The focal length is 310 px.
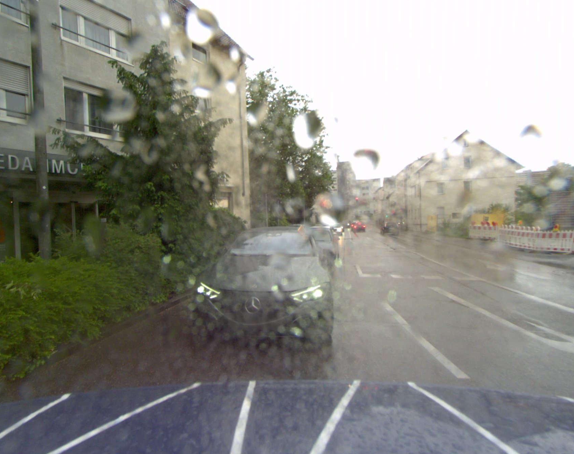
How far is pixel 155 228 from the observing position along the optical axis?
20.4 feet

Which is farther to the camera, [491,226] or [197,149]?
[491,226]

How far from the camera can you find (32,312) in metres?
3.17

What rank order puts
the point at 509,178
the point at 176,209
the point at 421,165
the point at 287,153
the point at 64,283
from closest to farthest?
the point at 64,283
the point at 176,209
the point at 287,153
the point at 509,178
the point at 421,165

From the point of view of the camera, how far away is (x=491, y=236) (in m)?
23.6

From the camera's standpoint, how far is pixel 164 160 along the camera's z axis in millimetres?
6121

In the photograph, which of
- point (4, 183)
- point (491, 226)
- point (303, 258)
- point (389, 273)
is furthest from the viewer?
point (491, 226)

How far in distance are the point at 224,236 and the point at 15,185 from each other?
19.6 ft

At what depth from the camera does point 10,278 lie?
11.7 feet

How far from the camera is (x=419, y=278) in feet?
32.4

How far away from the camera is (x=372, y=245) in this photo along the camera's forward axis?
73.8 ft

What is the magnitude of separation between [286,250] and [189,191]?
2.66 metres

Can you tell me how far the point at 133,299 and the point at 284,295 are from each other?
110 inches

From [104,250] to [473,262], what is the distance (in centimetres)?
2591

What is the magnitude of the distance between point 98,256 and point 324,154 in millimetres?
27972

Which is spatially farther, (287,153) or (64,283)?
(287,153)

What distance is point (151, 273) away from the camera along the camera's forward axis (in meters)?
5.45

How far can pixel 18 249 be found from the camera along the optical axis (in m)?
9.16

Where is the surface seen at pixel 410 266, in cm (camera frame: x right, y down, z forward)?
(462, 150, 1251)

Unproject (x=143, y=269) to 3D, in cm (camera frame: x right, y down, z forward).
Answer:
(-260, 77, 528)

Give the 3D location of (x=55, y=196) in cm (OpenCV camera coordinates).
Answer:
(-828, -109, 1013)

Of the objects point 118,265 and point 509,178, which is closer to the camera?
point 118,265

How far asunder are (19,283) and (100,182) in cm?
334
